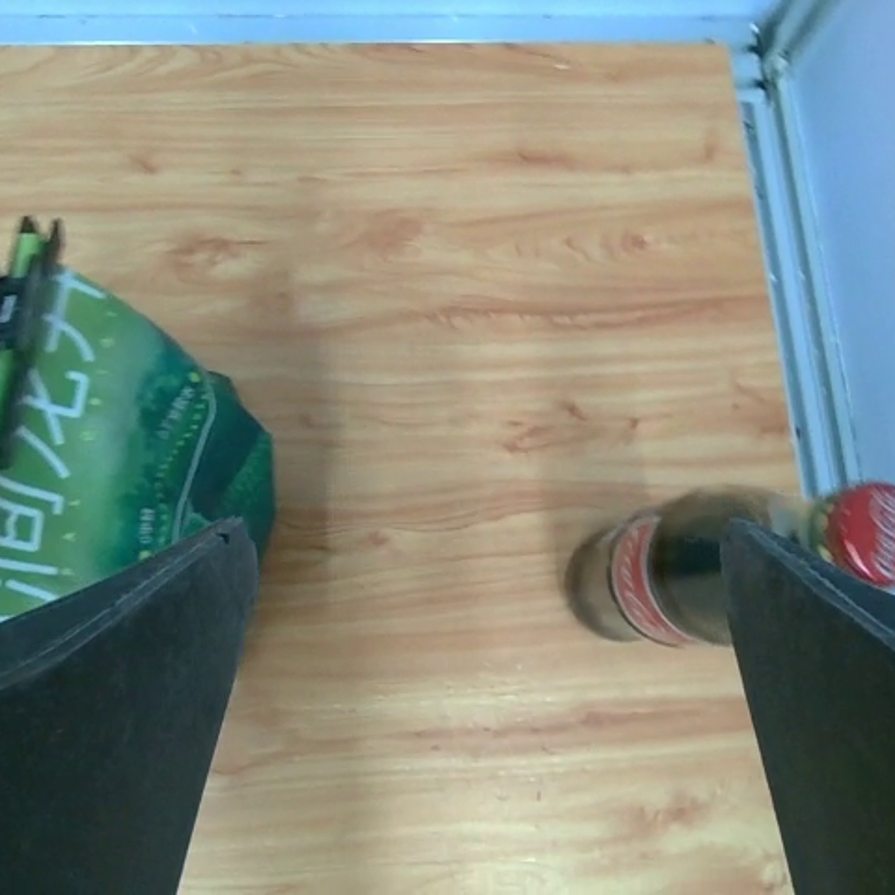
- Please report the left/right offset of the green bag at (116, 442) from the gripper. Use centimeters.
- 14.8 cm to the left
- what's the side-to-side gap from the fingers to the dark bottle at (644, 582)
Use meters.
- 0.065 m to the right
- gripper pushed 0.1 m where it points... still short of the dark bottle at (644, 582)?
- nope
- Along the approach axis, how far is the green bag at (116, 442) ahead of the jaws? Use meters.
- 0.128 m
